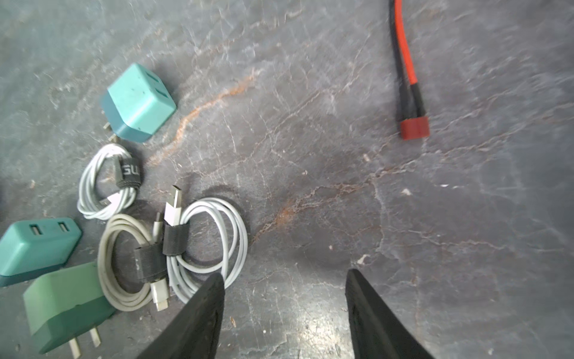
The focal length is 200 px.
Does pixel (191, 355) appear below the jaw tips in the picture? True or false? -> true
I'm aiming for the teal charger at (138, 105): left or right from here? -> left
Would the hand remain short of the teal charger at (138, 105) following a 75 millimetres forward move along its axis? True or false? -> true
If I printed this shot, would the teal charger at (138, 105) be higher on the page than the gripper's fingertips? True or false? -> true
